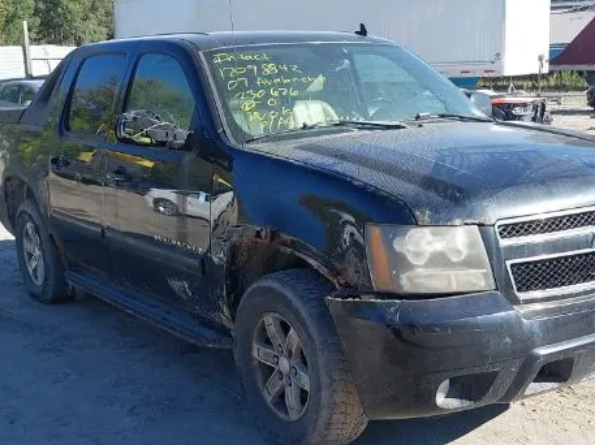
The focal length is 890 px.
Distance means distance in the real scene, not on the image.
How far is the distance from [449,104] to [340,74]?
2.26 ft

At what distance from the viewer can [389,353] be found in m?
3.37

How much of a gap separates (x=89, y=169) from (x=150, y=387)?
1.43 metres

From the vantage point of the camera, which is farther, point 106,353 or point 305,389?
point 106,353

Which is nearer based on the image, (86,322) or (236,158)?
(236,158)

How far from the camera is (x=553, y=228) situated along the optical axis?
3.56 meters

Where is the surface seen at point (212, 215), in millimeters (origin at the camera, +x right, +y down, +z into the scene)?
(-405, -34, 4302)

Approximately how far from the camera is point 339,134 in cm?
438

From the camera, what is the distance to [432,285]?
11.2ft

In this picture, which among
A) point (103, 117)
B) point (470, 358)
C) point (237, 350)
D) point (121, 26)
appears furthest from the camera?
point (121, 26)

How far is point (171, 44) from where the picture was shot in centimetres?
496

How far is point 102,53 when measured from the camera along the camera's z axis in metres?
5.78

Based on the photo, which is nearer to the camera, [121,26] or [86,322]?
[86,322]

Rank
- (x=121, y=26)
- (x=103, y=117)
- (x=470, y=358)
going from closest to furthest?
(x=470, y=358) → (x=103, y=117) → (x=121, y=26)

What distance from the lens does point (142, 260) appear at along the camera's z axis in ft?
16.3

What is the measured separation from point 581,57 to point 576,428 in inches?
1161

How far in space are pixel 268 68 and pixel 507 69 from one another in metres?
18.2

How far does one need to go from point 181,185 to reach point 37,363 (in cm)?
166

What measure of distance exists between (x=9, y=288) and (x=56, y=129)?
177 centimetres

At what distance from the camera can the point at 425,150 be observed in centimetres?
400

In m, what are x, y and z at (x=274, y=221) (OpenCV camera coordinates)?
(-0.10, 0.00, 3.90)

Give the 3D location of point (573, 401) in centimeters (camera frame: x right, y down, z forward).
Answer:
(139, 90, 445)

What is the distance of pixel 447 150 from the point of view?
400 centimetres
